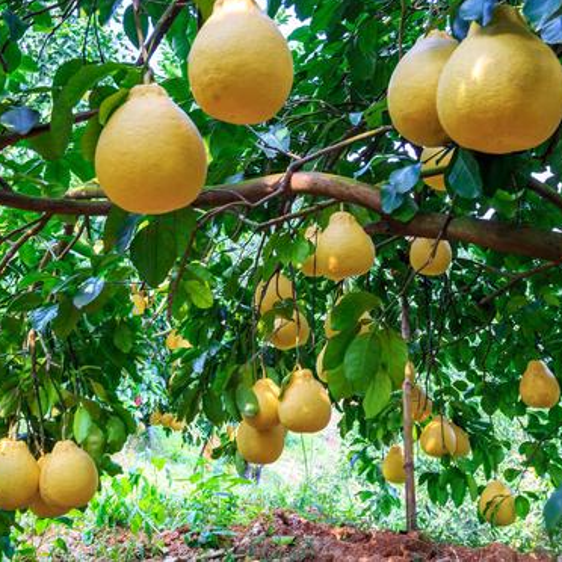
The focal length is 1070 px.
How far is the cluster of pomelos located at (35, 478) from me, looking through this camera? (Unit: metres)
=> 2.390 m
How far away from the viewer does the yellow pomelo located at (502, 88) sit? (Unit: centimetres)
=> 136.7 cm
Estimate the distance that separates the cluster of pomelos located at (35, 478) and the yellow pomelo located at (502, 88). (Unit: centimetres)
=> 150.0 cm
